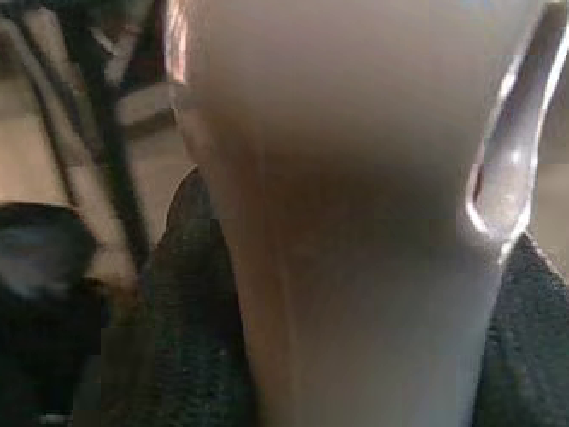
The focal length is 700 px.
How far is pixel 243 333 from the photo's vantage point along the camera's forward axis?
6.2cm

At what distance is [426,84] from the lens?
57mm

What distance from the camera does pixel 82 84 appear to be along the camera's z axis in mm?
530

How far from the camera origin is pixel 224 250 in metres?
0.065

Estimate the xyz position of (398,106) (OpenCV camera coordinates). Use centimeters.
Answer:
(0.9, -0.9, 5.7)

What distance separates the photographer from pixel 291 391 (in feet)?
0.197

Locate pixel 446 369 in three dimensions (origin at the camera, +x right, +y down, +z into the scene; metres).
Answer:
(0.013, 0.013, 0.059)

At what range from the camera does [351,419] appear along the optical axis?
0.060 m

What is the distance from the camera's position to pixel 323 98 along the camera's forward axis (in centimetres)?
5.8

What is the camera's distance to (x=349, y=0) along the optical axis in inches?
2.22

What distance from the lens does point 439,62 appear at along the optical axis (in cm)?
5.7

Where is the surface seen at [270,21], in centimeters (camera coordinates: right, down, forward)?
(-0.1, -1.6, 5.8)
